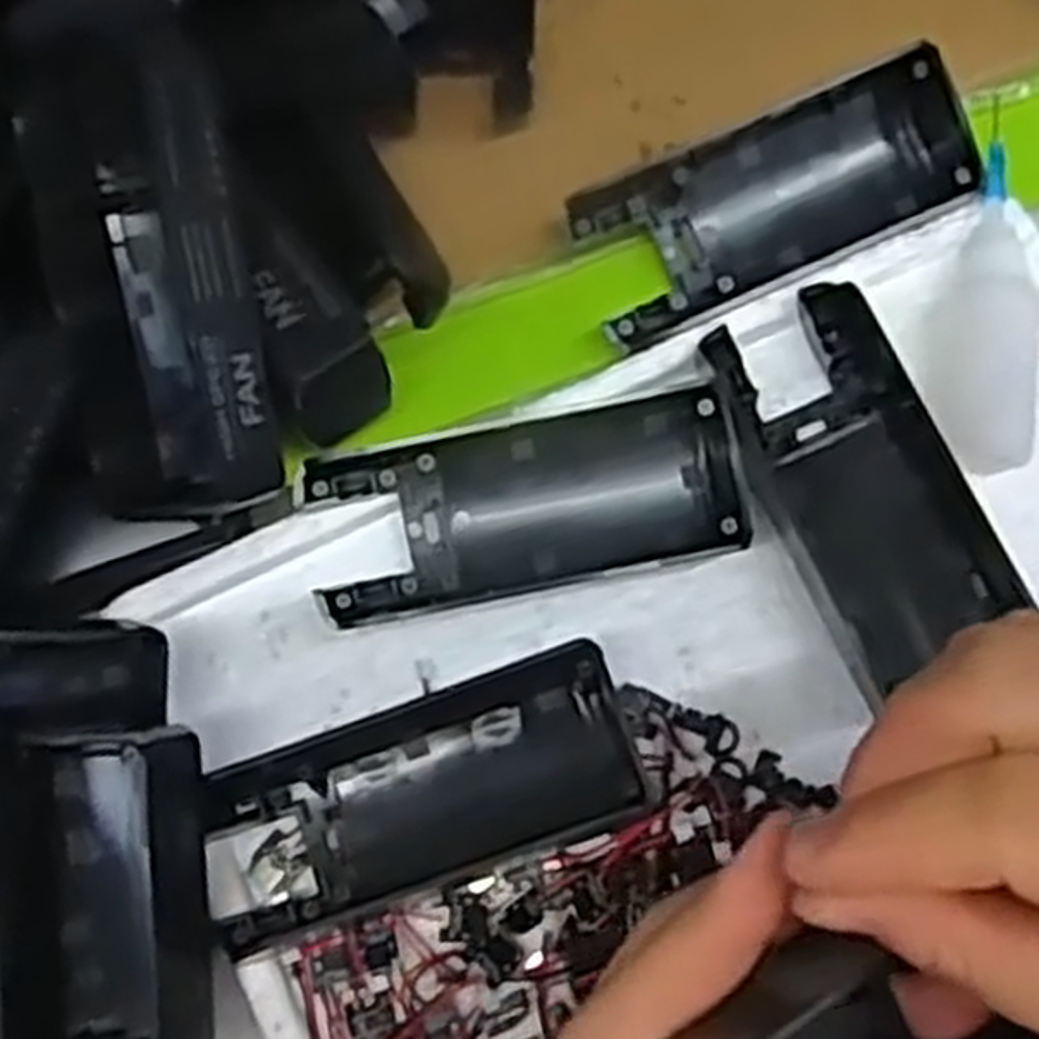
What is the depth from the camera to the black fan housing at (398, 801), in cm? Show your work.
Edges: (219, 921), (642, 770)
True size across the line of sight: about 11.1 cm
Size in pixels = sqrt((642 - 219)^2 + (921 - 770)^2) = 449 px
Focal length: about 1340 px
Distance = focal length * true size / size in pixels = 1340 * 11.1 / 449 = 33.1 cm
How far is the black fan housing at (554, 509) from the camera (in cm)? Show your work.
Edges: (322, 591), (746, 502)
True size across the line of sight: about 11.1 cm
Size in pixels = sqrt((746 - 322)^2 + (591 - 502)^2) = 433 px
Distance = focal length * true size / size in pixels = 1340 * 11.1 / 433 = 34.4 cm
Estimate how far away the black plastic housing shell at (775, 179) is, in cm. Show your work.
Edges: (571, 238), (947, 73)
True size across the line of sight: about 11.1 cm
Size in pixels = sqrt((947 - 571)^2 + (238 - 73)^2) = 411 px
Distance = focal length * true size / size in pixels = 1340 * 11.1 / 411 = 36.2 cm
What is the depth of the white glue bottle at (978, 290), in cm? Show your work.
Edges: (997, 140), (973, 475)
True size across the line of sight: about 9.0 cm
Size in pixels = sqrt((997 - 973)^2 + (475 - 140)^2) = 336 px
Distance = focal length * true size / size in pixels = 1340 * 9.0 / 336 = 35.9 cm
